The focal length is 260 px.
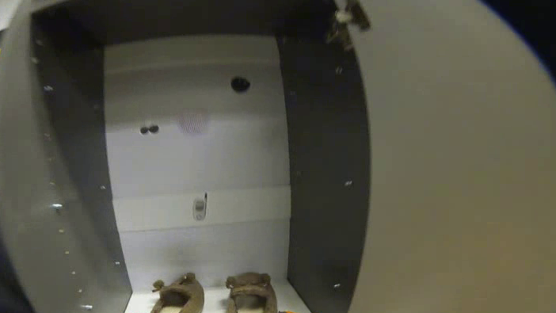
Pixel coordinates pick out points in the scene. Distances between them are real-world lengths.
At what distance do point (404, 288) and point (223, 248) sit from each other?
15.15 inches

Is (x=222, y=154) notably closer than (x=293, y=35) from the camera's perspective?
No

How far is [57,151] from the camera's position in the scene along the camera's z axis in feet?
0.780

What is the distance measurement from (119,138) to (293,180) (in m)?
0.348

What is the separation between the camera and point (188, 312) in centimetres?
30.3

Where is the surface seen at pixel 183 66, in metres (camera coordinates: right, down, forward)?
(-0.173, -0.215, 0.472)

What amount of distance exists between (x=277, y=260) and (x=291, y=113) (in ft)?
1.138

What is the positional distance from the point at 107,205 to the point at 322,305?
425 millimetres

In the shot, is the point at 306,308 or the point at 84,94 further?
the point at 306,308

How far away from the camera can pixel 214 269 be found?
479mm

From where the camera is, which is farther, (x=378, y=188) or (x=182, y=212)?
(x=182, y=212)

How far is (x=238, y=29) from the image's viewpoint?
0.450 meters

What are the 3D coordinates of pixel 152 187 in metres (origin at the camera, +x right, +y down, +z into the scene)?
(-0.237, 0.061, 0.449)

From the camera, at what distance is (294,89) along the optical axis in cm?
45.6

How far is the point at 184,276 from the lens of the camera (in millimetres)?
395

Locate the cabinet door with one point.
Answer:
(462, 179)

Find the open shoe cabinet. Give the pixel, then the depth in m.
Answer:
[208, 155], 0.484 m

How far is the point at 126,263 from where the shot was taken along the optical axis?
0.420 m

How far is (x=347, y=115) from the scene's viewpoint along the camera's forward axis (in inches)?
11.80
